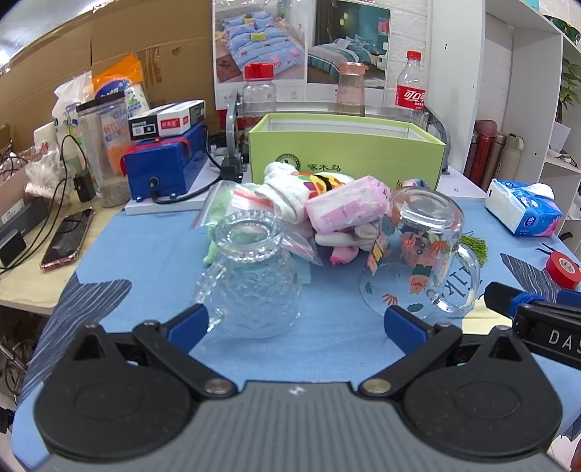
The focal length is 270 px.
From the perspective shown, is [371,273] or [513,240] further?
[513,240]

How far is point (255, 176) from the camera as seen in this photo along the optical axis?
1.224 ft

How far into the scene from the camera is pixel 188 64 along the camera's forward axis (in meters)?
0.477

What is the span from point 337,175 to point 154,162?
26.5 centimetres

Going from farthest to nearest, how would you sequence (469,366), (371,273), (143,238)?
(143,238) > (371,273) > (469,366)

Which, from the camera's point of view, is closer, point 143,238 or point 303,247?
point 303,247

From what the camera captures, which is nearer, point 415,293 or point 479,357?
point 479,357

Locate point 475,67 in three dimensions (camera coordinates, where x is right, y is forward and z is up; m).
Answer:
(0.352, 0.370, 0.348)

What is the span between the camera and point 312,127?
479 millimetres

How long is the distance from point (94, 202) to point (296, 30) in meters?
0.556

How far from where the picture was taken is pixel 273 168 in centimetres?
32.3

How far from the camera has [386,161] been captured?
0.370m

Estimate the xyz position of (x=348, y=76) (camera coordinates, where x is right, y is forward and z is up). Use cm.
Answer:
(9.5, 44.2, 31.6)

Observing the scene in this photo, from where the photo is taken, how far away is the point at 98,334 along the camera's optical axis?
7.1cm

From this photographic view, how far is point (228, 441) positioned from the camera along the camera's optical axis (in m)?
0.041

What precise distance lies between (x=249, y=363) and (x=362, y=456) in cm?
17.0

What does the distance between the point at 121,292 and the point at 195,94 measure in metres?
0.484

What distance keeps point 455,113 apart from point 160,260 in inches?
24.72

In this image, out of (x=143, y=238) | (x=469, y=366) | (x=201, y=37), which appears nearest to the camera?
(x=469, y=366)

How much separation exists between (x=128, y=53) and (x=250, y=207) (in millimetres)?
563

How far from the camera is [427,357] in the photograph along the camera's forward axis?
70 millimetres

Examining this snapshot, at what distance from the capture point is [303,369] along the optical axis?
188 millimetres

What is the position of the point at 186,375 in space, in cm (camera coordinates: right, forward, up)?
(-3.0, 6.2, -3.6)
